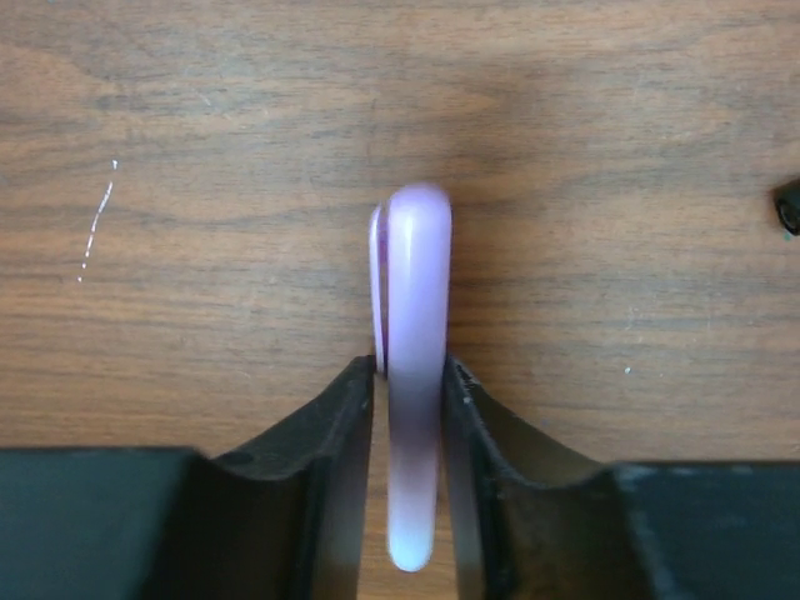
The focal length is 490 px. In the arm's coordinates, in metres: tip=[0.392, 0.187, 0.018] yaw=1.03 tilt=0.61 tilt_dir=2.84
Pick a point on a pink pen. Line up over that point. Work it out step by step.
Pink pen: pixel (413, 228)
Spot straight below the gripper: (405, 366)
Error right in the image ≈ 0.008 m
Error up in the image ≈ 0.045 m
Image right, in the arm's axes = (cos(yaw), sin(yaw)) = (cos(1.03), sin(1.03)) = (0.515, 0.857)
Image up, in the arm's axes = (-sin(yaw), cos(yaw)) = (-0.857, 0.515)
Move = error right * image right + error up * image up = 0.008 * (0.515, 0.857) + 0.045 * (-0.857, 0.515) = (-0.034, 0.030) m
New position = tip + move = (0.392, 0.187) + (-0.034, 0.030) = (0.358, 0.217) m
Length of the move = sqrt((-0.034)^2 + 0.030^2) = 0.045 m
Lined up already (within 0.02 m)? 0.045 >= 0.02, so no
